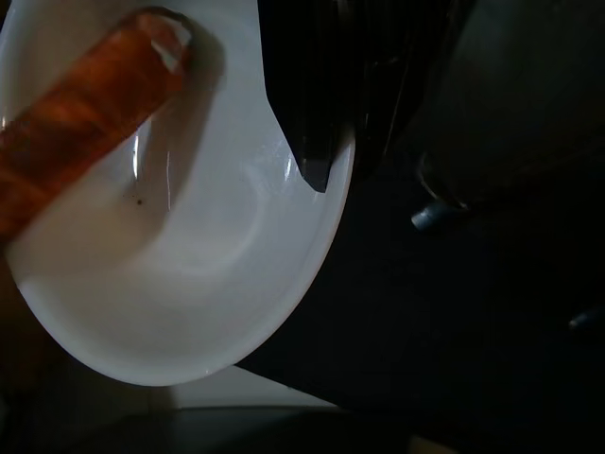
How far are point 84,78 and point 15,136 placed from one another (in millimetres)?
31

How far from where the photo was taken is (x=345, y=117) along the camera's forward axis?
72 mm

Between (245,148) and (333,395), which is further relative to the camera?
(333,395)

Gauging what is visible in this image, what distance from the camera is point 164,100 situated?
141 mm

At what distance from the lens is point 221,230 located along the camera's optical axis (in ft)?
0.449

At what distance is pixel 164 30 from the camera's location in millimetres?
130

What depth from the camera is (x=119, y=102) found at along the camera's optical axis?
0.130 metres

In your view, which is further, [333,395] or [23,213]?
[333,395]

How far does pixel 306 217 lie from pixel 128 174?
86mm

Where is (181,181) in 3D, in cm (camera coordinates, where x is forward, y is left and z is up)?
(14.6, 4.7, 2.1)

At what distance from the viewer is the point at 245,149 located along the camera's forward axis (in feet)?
0.434

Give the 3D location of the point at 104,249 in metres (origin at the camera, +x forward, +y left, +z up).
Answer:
(0.147, 0.078, -0.006)

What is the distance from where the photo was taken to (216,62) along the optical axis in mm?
132

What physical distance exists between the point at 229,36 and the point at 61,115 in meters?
0.064

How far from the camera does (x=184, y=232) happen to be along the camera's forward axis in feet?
0.471

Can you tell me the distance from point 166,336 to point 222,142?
70 millimetres

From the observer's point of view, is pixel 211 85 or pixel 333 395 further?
pixel 333 395
